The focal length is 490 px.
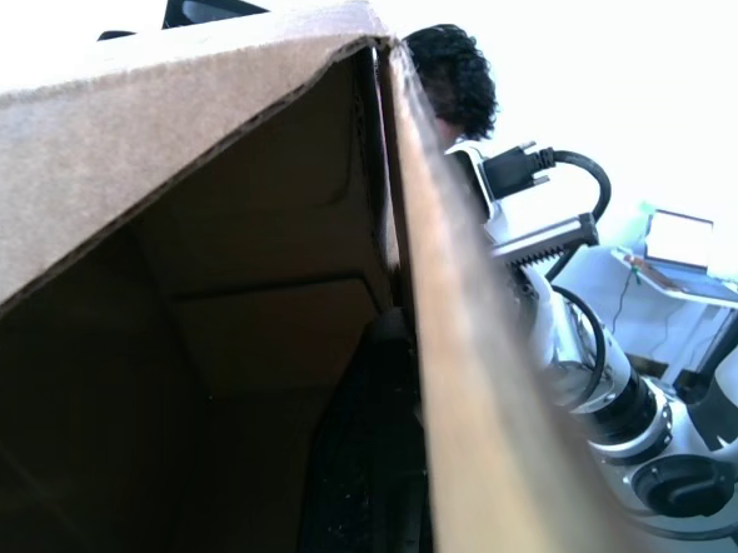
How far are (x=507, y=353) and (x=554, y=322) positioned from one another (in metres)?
0.254

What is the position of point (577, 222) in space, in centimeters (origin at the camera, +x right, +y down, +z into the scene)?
(7.7, -2.0, 18.4)

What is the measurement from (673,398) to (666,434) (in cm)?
2.8

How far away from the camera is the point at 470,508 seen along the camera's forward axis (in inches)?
1.94

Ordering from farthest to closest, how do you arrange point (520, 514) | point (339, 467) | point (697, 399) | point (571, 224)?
1. point (697, 399)
2. point (571, 224)
3. point (339, 467)
4. point (520, 514)

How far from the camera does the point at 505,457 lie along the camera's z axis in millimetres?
43

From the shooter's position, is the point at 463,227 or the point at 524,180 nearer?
the point at 463,227

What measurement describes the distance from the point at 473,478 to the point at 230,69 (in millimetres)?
51

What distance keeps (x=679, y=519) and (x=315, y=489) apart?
1.256 ft

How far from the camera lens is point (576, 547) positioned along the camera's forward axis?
0.037 m

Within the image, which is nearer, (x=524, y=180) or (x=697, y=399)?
(x=524, y=180)

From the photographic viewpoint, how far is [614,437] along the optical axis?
1.084ft

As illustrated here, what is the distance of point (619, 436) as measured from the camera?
330 millimetres

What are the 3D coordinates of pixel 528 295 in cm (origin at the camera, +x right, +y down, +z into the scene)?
(7.8, 0.9, 24.3)

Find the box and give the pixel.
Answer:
(214,297)

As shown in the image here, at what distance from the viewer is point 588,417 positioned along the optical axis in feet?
1.049

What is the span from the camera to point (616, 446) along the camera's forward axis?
334 mm

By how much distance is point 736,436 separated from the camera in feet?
1.069
